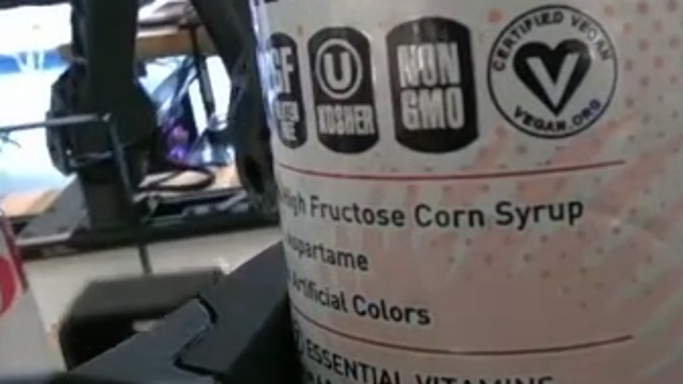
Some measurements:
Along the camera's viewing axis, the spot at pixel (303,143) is 2.7 in out.
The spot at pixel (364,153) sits 2.5 in from the camera.
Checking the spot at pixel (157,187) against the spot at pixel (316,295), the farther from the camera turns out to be the spot at pixel (157,187).
